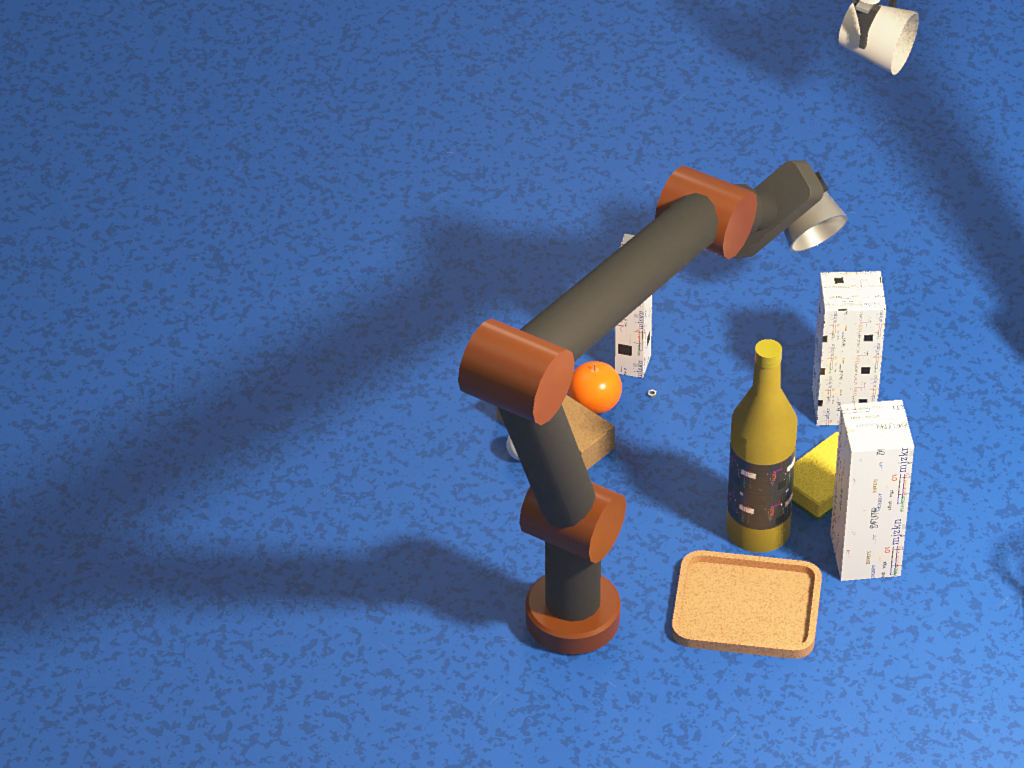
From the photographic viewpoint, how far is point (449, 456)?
4.119 meters

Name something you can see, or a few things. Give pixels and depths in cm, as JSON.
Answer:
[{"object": "box", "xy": [871, 489], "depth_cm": 386.0}, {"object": "bottle", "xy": [762, 459], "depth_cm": 388.9}]

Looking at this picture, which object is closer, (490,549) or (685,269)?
(490,549)

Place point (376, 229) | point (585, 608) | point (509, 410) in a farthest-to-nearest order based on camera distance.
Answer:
point (376, 229)
point (585, 608)
point (509, 410)

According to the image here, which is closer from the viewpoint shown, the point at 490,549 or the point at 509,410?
the point at 509,410

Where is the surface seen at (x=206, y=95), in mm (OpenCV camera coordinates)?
(-416, -393, 4607)

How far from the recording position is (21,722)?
3832 mm

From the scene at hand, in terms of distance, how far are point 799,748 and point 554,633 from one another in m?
0.311

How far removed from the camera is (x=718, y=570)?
3.978m

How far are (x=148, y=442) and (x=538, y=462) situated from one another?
70.7 cm

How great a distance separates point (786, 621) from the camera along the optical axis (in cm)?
392.1

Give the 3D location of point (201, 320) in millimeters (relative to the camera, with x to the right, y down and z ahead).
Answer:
(-394, -81, 4294)

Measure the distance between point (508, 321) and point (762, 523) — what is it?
501mm

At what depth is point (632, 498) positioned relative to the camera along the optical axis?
406.6 centimetres

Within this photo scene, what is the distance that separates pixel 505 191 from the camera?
175.62 inches

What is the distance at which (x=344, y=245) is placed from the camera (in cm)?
439.0

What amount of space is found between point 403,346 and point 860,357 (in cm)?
58.7

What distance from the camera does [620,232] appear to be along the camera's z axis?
440.1 centimetres
